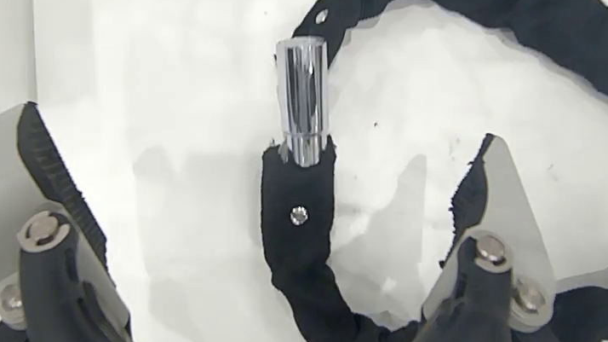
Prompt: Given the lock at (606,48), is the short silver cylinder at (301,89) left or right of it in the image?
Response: left

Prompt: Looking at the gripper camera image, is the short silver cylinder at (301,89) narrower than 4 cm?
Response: Yes.

